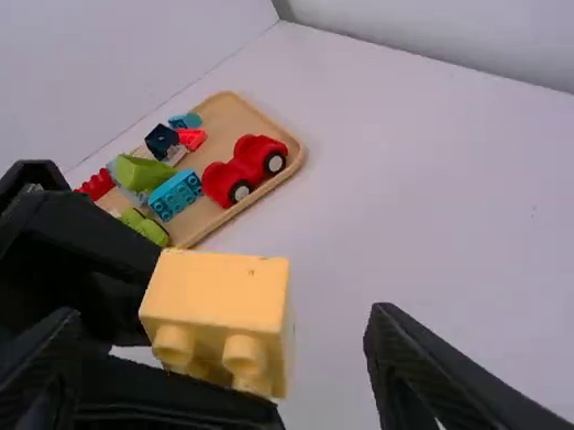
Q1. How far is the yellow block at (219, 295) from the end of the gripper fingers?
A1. 0.7 cm

